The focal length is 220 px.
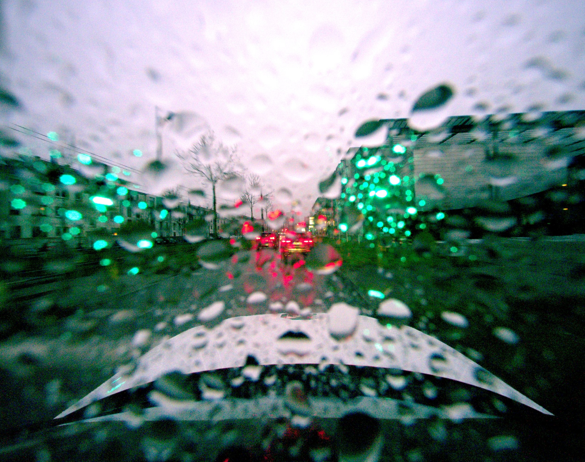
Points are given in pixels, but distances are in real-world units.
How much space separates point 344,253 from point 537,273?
8951mm

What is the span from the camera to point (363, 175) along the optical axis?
20.2 feet

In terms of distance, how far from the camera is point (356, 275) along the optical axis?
7.49 meters

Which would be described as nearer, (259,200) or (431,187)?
(259,200)

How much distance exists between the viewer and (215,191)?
638 inches

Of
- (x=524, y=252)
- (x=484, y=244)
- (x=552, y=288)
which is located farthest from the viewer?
(x=484, y=244)

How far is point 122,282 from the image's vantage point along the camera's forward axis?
7104mm

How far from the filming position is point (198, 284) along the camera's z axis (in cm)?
677

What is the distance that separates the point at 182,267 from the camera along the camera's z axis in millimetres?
9446

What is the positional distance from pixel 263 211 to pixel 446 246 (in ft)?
118

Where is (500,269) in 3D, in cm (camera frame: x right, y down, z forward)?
(674, 124, 708)

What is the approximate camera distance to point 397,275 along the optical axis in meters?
7.14

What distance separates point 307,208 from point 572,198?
1805 inches

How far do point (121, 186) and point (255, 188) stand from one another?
2384cm

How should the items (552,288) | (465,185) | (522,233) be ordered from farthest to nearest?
1. (465,185)
2. (522,233)
3. (552,288)

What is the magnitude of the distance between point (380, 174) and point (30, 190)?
47.4m

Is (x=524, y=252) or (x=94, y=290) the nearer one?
(x=94, y=290)

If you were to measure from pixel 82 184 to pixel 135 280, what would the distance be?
317 cm

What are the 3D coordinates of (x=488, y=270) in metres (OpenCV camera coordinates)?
(6.37, 1.25, 7.11)

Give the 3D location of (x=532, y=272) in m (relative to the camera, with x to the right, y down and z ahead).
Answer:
(7.17, 1.21, 6.51)

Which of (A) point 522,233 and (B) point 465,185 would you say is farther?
(B) point 465,185

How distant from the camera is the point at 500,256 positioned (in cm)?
975

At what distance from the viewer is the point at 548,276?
19.4 feet
